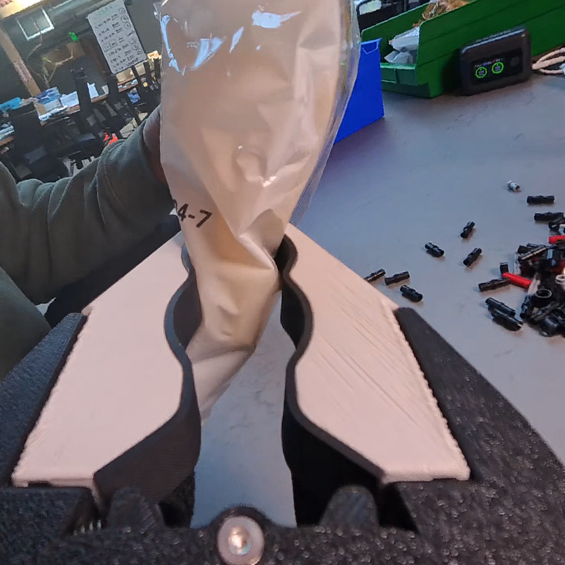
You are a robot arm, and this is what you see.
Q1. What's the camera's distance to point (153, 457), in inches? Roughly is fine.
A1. About 3 in.

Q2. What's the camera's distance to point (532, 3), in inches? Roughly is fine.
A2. About 23 in.

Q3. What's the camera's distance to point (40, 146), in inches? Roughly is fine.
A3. About 132 in.

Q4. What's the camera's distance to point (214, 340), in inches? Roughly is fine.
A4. About 5 in.

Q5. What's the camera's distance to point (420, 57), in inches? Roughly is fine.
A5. About 23 in.

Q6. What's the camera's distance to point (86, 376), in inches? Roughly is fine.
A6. About 3 in.

